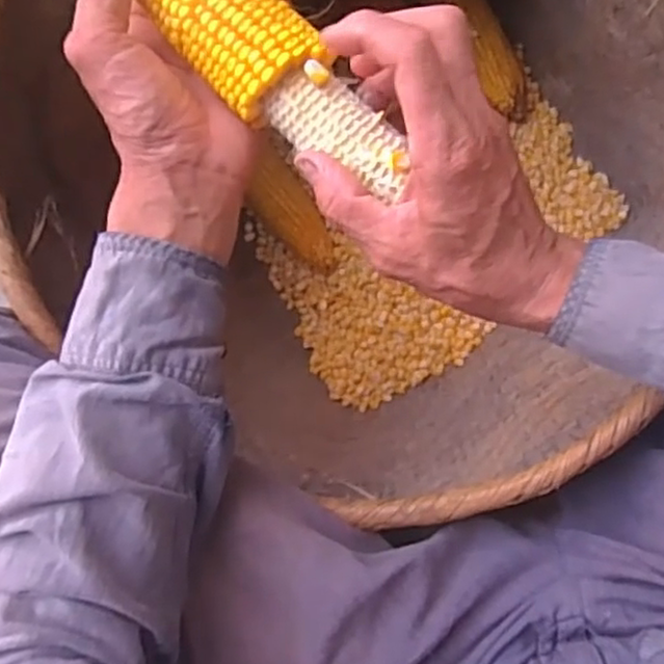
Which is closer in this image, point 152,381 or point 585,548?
point 152,381

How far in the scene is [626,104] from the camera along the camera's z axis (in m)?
0.621

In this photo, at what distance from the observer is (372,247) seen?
0.327m

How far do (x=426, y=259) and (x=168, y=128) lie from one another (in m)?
0.133

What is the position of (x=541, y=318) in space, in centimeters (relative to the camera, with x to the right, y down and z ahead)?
(10.0, -0.8, 32.1)

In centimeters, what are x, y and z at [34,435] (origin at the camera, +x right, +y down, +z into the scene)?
(-12.7, 4.4, 32.7)

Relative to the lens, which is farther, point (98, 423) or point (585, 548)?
point (585, 548)

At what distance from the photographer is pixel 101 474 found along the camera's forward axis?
1.012ft

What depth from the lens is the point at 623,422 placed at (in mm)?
397

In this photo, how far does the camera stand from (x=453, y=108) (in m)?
0.287

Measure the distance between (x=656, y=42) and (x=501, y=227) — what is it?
12.54 inches

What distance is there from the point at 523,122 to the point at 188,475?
0.551 meters

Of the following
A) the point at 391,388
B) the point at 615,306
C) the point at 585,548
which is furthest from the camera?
the point at 391,388

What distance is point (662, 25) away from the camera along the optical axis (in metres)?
0.482

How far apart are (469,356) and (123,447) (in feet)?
1.557

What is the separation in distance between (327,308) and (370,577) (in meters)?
0.421

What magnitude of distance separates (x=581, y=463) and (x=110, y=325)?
0.268 metres

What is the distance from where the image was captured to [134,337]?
1.067ft

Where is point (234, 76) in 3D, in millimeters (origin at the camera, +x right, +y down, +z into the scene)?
(-43, -120, 326)

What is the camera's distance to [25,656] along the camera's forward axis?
29.5cm

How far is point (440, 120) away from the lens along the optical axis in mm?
283

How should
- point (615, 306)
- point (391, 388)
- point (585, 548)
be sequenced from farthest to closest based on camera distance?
point (391, 388) > point (585, 548) > point (615, 306)
